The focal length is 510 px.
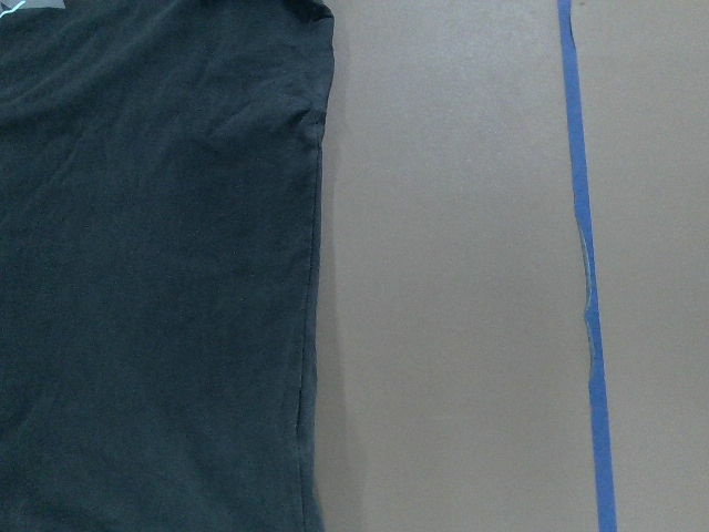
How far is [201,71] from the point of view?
36.6cm

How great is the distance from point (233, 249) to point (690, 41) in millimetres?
339

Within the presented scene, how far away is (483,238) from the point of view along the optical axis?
0.330 meters

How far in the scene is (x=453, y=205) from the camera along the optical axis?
336 mm

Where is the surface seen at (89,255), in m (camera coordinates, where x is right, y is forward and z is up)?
(-0.181, 0.348, 0.006)

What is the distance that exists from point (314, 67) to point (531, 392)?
0.261 metres

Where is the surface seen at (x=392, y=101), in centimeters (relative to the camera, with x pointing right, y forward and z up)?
(2.6, 35.6, 11.3)

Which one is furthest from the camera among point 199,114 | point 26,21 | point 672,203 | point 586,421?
point 26,21

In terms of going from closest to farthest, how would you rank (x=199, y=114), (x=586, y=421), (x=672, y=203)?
(x=586, y=421) < (x=672, y=203) < (x=199, y=114)

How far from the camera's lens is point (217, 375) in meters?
0.325

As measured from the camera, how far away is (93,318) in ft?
1.114

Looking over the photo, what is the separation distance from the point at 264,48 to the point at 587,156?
23.5cm

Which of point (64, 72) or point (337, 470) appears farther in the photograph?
point (64, 72)

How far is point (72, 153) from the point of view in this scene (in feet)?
1.188

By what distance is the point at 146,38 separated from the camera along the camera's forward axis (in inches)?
14.70

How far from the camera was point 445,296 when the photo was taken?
324mm

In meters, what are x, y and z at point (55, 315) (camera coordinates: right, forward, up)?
(-0.200, 0.342, -0.034)

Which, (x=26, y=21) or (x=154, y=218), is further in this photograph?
(x=26, y=21)

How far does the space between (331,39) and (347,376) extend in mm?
237

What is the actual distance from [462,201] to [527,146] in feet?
0.187

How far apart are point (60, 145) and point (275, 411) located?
243 mm

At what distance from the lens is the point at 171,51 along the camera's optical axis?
37.0 cm
